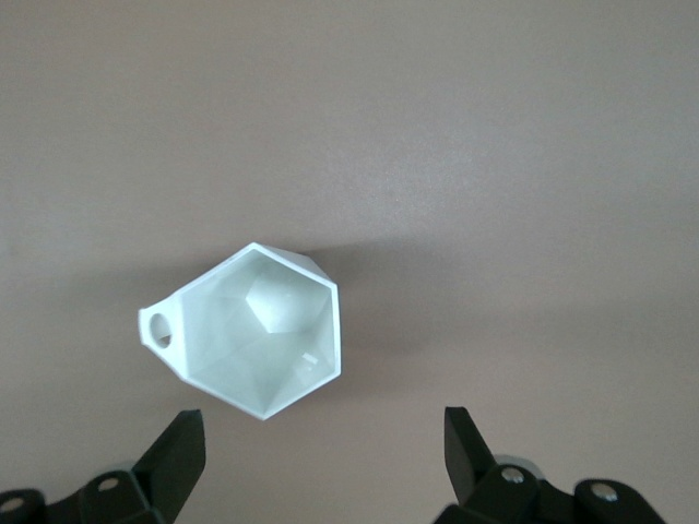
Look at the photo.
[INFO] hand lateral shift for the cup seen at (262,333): left 5.0 centimetres
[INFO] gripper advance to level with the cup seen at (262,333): 13.1 centimetres
